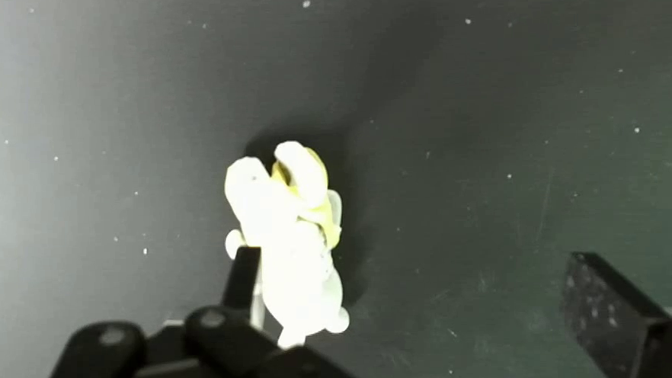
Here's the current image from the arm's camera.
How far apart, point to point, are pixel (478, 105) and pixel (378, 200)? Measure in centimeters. 5.6 centimeters.
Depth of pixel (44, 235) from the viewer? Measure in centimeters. 22.3 centimeters.
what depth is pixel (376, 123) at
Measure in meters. 0.224 meters.
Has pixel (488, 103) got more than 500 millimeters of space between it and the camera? Nope.
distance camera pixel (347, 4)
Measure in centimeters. 19.9 centimeters.
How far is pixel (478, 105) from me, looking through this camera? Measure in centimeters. 22.7 centimeters.
